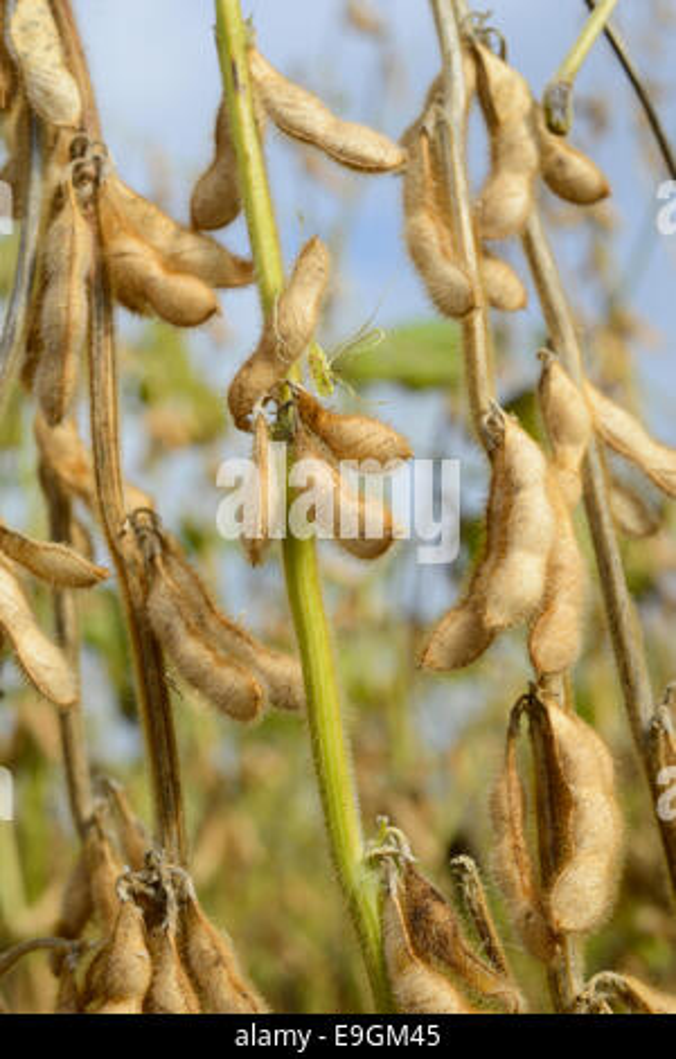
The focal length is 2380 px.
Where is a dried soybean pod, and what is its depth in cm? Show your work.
Location: (517, 855)
Edges: (512, 710), (537, 958)
Span in pixels = √((537 - 512)² + (958 - 710)²) = 249 px
Physical span ≈ 4.7 cm
Depth = focal length × physical span / span in pixels = 2380 × 4.7 / 249 = 44.9 cm
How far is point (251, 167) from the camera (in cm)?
45.0
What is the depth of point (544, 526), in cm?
44.7
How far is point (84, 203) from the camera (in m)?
0.474
